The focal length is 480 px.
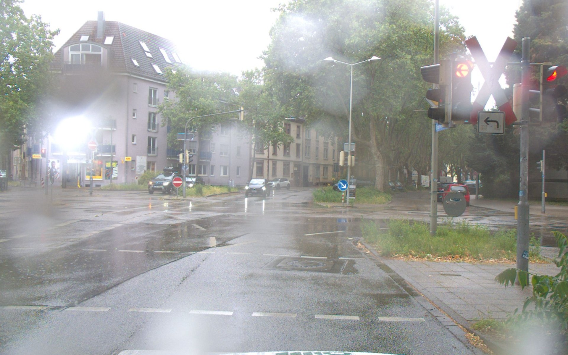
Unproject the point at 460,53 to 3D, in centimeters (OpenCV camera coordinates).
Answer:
(253, -171, 704)

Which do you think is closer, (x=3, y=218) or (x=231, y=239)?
(x=231, y=239)

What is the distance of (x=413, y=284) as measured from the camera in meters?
6.98

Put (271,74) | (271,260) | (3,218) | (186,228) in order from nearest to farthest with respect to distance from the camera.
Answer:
(271,260) < (3,218) < (186,228) < (271,74)

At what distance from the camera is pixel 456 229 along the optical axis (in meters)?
11.8

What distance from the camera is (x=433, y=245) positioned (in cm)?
968

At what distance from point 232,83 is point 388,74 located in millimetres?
26009

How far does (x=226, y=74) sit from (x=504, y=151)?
101ft

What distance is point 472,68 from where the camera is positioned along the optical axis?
699 cm

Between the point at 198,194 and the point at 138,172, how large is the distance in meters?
16.9

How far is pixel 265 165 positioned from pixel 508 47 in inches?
2753

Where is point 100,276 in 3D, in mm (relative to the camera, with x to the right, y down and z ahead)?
(-13386, 6921, 33956)

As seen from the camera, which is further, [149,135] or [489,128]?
[149,135]

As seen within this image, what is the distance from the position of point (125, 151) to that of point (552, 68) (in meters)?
50.8

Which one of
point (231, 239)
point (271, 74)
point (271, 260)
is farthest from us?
point (271, 74)

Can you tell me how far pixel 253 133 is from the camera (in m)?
69.0

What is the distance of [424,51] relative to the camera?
23.5ft

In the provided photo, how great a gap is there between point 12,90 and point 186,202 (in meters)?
18.9

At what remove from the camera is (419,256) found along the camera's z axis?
30.2ft

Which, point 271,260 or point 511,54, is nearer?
point 511,54

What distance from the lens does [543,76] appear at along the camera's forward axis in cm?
688

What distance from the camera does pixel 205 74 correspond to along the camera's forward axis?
2112 inches

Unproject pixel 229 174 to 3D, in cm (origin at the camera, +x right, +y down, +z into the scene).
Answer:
(-847, -6, 6877)
